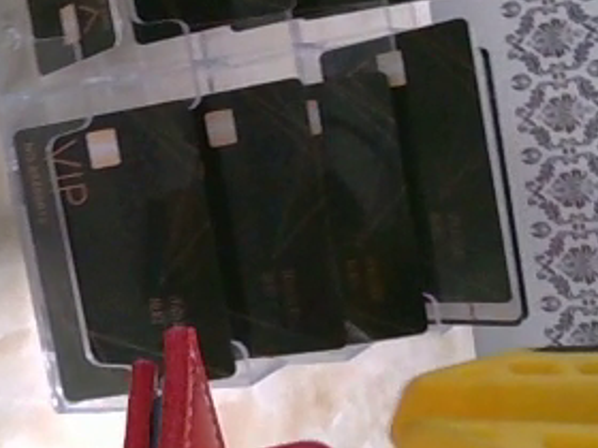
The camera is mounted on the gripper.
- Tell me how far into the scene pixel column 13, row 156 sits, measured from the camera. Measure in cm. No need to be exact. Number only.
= 25
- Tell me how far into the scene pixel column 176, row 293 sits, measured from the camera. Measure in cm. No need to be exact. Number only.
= 25
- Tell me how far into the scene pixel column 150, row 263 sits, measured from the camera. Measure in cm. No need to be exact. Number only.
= 25
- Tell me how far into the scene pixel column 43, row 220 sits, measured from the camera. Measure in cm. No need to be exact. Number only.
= 25
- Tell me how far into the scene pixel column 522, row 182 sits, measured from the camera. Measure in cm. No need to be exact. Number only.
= 71
